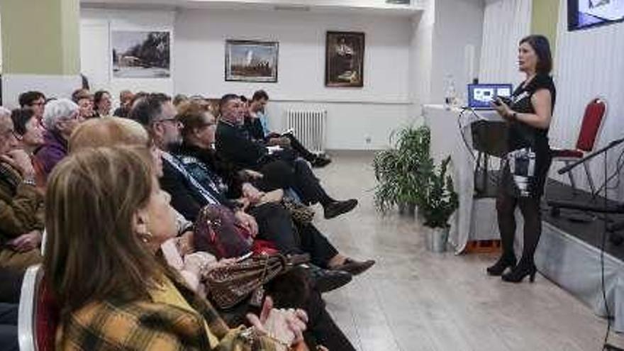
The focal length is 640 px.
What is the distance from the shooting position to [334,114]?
1069cm

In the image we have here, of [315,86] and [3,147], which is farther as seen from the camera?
[315,86]

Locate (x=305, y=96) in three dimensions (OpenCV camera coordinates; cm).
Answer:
(-10, -131, 1073)

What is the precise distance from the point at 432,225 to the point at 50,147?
2651 millimetres

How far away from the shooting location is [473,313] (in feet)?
11.4

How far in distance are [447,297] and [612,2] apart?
2.61 metres

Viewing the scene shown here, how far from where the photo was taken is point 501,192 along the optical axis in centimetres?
409

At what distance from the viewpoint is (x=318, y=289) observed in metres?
2.74

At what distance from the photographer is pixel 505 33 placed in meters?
8.18

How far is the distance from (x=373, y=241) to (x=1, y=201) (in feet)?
9.61

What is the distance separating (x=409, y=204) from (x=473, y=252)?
1107 millimetres

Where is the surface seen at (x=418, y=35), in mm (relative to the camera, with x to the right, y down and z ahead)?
(1685, -2231, 10203)

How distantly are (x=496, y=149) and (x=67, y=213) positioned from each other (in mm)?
3489

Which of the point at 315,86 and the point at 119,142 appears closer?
the point at 119,142

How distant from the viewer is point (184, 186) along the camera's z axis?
9.74 ft

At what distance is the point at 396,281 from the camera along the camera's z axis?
157 inches

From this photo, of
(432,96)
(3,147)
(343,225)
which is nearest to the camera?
(3,147)

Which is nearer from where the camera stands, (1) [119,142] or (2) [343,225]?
(1) [119,142]

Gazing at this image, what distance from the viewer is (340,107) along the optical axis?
1071 centimetres

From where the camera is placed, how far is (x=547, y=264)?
4.14 metres

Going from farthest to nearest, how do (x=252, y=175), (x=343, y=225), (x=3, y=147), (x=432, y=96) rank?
1. (x=432, y=96)
2. (x=343, y=225)
3. (x=252, y=175)
4. (x=3, y=147)

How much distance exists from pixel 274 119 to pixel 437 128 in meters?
5.84

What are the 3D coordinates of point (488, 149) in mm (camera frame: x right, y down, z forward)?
(1186, -171, 4305)
